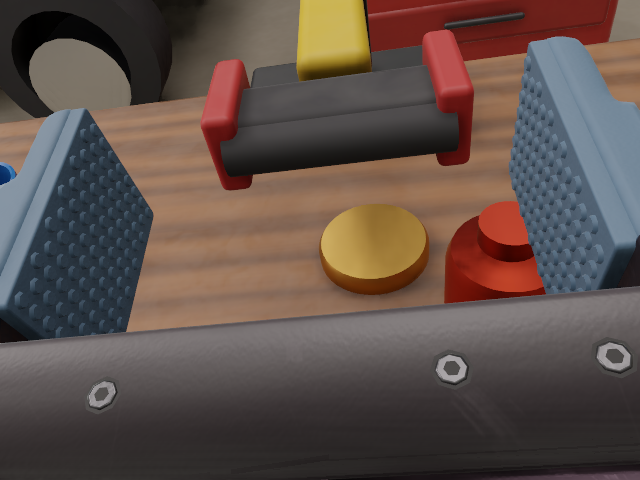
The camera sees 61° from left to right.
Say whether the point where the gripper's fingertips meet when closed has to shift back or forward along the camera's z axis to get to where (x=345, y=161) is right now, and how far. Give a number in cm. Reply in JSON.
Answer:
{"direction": "forward", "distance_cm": 12.7}

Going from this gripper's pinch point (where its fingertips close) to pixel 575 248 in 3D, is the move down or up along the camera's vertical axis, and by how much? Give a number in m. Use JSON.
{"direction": "down", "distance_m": 0.025}

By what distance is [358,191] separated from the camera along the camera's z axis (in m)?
0.562

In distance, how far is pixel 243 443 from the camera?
6.1cm

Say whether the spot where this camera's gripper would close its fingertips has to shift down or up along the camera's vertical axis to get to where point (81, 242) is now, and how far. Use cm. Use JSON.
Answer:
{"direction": "down", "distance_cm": 2.4}

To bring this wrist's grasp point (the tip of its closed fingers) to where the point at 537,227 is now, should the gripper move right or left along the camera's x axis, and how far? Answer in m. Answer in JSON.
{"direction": "right", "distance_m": 0.049}

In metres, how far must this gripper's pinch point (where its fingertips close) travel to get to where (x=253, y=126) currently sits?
0.135

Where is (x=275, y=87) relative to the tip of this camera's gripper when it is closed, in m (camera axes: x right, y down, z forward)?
(-0.021, -0.054, 0.146)

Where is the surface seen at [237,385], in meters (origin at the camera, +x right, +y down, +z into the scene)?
(-0.010, 0.018, 0.066)

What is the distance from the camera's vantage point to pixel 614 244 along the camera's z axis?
7.7 centimetres

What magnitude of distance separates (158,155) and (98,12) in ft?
5.091

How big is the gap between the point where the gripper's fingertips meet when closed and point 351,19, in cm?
20.1

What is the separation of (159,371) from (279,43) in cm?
280.9

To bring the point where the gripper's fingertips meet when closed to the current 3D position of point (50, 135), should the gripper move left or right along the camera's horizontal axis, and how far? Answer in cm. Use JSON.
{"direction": "left", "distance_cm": 5.5}

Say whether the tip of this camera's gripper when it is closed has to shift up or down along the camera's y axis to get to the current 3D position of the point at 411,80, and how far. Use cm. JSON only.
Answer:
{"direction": "up", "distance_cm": 5.3}

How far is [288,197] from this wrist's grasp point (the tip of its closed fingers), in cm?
44.4

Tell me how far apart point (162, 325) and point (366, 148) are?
30.0cm

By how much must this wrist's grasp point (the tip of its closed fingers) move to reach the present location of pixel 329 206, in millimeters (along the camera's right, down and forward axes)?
(12, -11, 423)

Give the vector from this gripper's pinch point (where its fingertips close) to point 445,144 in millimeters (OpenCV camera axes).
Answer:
(60, -20, 119)

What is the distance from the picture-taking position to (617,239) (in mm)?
77
